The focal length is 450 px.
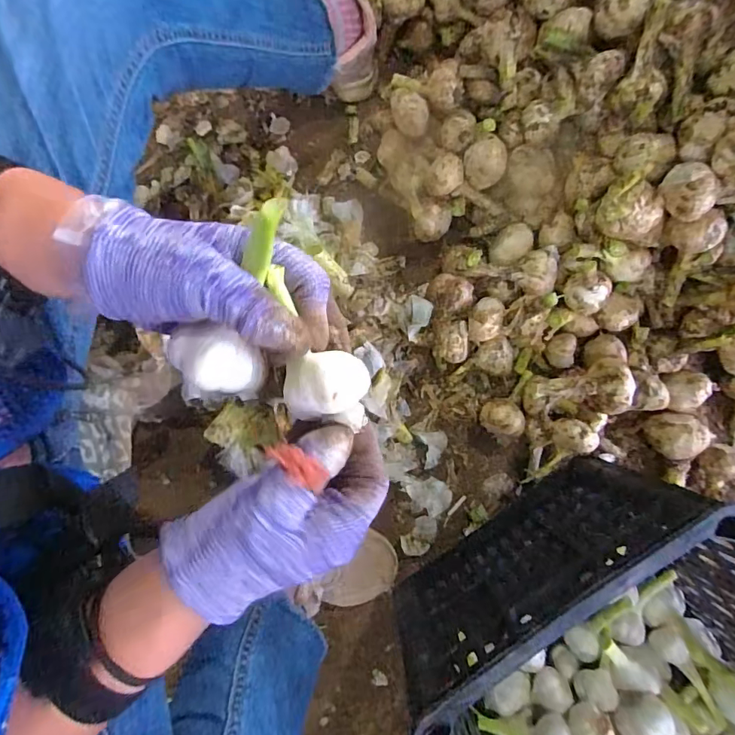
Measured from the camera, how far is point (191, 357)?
0.230m

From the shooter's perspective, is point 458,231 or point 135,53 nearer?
point 135,53

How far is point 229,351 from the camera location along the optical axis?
23.2cm

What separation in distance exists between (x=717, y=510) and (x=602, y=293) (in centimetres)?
28.1

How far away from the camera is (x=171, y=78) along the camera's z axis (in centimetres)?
43.3

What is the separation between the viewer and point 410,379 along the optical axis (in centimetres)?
63.1

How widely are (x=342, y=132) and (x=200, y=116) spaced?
22.9 cm

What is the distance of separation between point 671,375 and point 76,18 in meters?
0.712

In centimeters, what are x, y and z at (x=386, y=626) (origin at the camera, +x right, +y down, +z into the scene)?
(2.5, 33.1, 57.4)

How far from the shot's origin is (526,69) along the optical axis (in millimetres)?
531

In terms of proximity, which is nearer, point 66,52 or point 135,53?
point 66,52

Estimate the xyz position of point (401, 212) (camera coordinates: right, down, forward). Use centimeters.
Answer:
(4.9, -22.7, 66.1)

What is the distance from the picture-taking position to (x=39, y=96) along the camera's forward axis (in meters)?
0.338

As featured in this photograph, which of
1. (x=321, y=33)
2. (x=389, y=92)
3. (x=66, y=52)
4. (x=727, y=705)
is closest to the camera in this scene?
(x=66, y=52)

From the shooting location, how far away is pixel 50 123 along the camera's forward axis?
1.127 ft

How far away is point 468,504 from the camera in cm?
60.9

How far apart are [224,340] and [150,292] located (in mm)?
41

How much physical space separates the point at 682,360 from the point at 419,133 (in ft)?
1.483

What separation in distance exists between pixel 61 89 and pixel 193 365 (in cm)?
28.1

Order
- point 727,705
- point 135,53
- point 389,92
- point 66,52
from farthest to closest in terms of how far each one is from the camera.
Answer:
point 389,92 → point 727,705 → point 135,53 → point 66,52

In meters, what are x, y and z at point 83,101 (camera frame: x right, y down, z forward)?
(-0.224, -0.211, 0.356)

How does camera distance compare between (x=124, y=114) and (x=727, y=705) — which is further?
(x=727, y=705)

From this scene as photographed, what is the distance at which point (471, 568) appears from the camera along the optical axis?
0.493m
